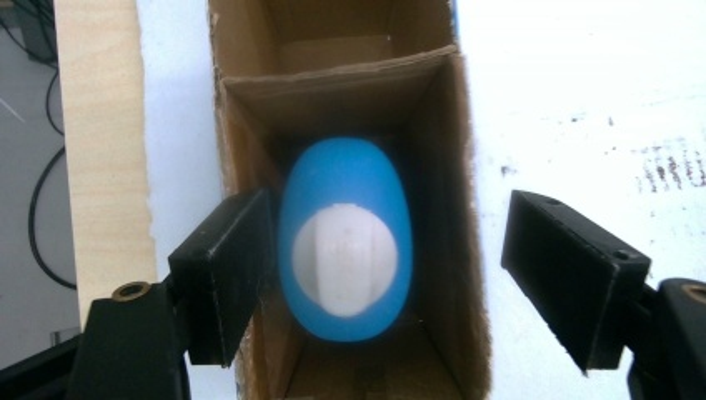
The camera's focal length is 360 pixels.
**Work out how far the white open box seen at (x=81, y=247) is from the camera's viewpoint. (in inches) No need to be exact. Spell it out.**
Not visible.

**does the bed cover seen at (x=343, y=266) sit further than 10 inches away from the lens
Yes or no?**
Not in frame.

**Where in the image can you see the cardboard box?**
(x=450, y=167)

